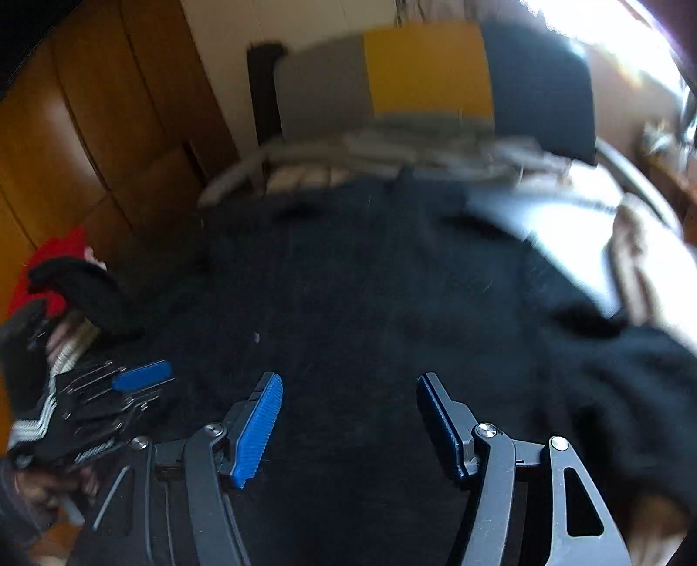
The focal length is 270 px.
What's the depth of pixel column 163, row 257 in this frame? The camera sees pixel column 163, row 257 at a depth of 39.6 centimetres.
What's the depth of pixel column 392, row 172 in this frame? The camera sees pixel column 392, row 172 at a depth of 57.7 centimetres.
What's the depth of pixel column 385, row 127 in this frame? The camera sees pixel column 385, row 127 at a depth of 65.0 centimetres.
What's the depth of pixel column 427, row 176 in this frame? The camera sees pixel column 427, row 176 at a depth of 33.5 centimetres.
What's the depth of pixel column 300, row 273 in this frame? The camera sees pixel column 300, row 273 at a depth of 25.7 centimetres.
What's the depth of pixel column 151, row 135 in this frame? The camera sees pixel column 151, row 135 at a depth of 74.5 centimetres.
